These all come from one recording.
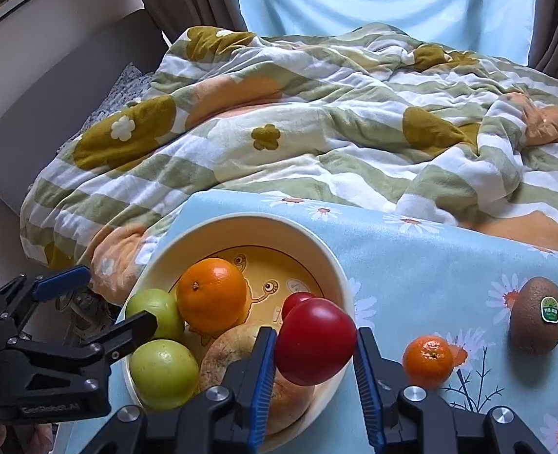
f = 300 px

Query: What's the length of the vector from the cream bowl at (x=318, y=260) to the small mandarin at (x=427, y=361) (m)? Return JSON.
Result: {"estimate_m": 0.113}
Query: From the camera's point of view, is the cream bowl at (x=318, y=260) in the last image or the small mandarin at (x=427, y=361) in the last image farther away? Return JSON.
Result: {"estimate": "cream bowl"}
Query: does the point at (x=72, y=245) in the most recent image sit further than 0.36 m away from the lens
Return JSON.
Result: {"estimate": true}
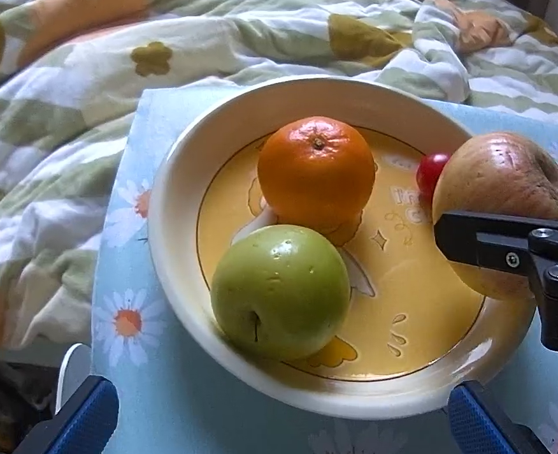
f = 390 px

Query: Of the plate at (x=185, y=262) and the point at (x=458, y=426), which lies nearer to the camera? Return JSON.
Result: {"estimate": "point at (x=458, y=426)"}
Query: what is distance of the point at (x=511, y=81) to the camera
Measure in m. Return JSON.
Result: {"estimate_m": 0.689}
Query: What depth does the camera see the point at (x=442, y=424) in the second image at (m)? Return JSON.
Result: {"estimate_m": 0.159}
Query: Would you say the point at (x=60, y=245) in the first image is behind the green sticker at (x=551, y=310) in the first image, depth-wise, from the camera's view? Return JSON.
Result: {"estimate": true}
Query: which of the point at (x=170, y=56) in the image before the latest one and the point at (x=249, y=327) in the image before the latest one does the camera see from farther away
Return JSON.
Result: {"estimate": "point at (x=170, y=56) in the image before the latest one"}
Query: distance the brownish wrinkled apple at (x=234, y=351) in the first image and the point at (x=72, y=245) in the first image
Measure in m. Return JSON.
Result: {"estimate_m": 0.774}
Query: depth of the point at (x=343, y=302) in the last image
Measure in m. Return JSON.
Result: {"estimate_m": 0.146}
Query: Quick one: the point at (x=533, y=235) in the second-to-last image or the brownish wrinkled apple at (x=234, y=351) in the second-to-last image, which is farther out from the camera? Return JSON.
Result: {"estimate": "point at (x=533, y=235) in the second-to-last image"}
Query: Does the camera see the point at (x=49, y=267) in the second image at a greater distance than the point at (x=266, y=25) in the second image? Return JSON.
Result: {"estimate": false}
